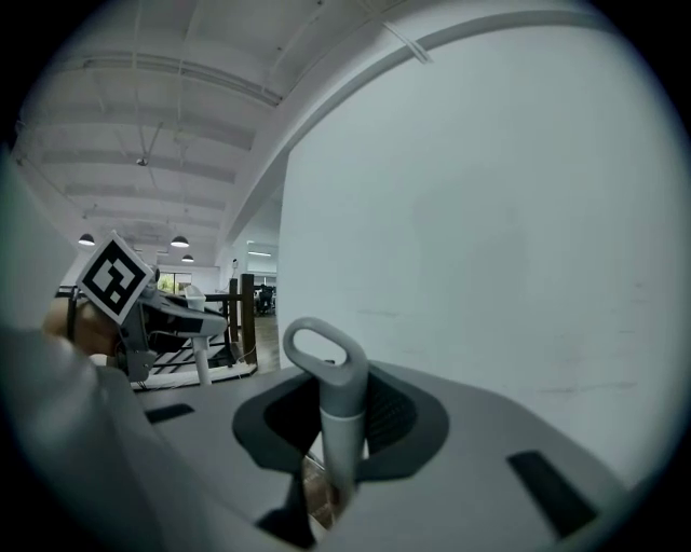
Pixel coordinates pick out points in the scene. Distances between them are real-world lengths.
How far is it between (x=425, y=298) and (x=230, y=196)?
14.958ft

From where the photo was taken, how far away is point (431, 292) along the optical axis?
37.5 cm

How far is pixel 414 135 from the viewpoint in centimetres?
39.1

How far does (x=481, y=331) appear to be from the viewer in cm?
29.0

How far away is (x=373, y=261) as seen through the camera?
49.7 centimetres

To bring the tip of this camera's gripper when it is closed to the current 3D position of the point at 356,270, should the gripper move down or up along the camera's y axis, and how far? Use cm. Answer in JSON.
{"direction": "up", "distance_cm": 7.7}

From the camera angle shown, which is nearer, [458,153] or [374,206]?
[458,153]

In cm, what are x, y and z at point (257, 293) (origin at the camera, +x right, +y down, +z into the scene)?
(-319.3, 59.6, 538.7)

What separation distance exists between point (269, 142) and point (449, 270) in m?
1.958

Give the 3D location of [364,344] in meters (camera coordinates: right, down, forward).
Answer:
(0.058, 0.221, 0.509)

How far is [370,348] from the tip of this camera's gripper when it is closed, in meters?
0.431

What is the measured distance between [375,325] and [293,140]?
130.0 centimetres

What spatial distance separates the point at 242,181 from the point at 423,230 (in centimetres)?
293.7

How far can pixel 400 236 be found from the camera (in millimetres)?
436

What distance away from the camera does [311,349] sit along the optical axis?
0.713m

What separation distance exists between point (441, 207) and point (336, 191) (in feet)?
1.409

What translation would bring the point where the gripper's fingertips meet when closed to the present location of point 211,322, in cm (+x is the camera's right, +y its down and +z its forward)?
(-17.2, 0.7, 6.8)

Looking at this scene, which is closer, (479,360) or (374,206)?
(479,360)

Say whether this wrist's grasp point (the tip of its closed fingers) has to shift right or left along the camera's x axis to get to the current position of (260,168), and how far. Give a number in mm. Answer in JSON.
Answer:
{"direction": "left", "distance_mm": 868}

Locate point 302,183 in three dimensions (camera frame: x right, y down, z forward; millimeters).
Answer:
(-248, -528, 828)

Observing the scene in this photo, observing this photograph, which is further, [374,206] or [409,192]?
[374,206]

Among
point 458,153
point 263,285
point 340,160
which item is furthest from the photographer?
point 263,285

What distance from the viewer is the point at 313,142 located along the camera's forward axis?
79.2 cm

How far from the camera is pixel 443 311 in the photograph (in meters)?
0.352

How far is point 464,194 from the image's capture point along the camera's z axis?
1.031 ft

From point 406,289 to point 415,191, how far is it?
10.80 inches

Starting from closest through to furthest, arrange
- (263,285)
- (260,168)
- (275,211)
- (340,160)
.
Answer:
1. (340,160)
2. (260,168)
3. (275,211)
4. (263,285)
